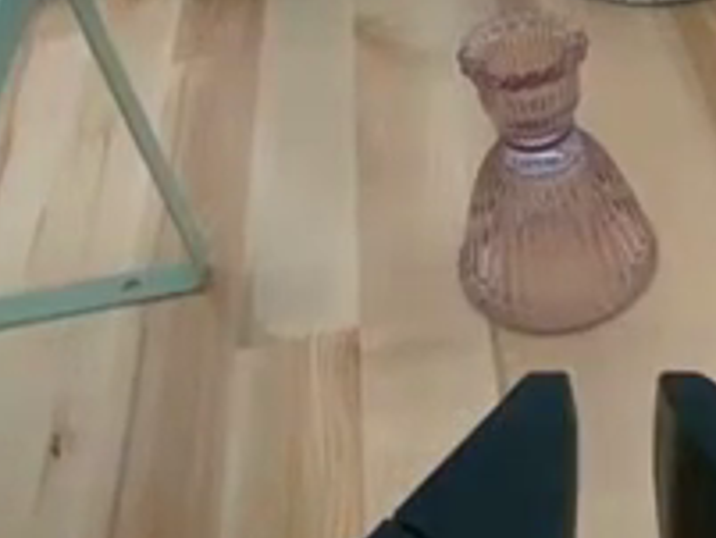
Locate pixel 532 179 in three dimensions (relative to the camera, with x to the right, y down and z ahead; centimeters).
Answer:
(5.7, -2.9, 36.9)

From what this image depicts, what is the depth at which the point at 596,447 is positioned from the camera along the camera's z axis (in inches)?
13.51

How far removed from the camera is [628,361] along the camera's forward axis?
1.195 feet

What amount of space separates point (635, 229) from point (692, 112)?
0.286 feet

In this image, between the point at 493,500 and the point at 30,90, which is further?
the point at 30,90

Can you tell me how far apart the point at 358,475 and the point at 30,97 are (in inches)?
11.90

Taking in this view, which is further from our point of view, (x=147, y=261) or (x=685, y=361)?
(x=147, y=261)

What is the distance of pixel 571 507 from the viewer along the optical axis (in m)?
0.080

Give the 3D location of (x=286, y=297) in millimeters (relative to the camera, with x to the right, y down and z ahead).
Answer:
(-24, 10, 426)

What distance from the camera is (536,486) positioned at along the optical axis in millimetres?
80

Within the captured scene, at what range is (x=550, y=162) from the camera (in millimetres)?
364

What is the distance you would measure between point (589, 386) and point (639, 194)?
0.302ft

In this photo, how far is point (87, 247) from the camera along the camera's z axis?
0.476 metres

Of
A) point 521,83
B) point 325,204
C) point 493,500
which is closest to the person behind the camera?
point 493,500

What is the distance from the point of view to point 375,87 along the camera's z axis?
0.511 m

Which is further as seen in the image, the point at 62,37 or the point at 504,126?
the point at 62,37

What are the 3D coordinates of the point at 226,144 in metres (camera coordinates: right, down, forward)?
(-0.054, -0.054, 0.505)

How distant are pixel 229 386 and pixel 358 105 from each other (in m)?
0.158

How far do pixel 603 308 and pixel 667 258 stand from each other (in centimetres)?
3.4

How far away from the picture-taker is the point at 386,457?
1.187ft

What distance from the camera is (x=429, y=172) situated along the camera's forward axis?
1.501ft

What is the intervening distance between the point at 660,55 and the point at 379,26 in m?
0.139

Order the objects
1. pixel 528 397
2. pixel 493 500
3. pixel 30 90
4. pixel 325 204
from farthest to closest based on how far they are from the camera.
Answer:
pixel 30 90
pixel 325 204
pixel 528 397
pixel 493 500
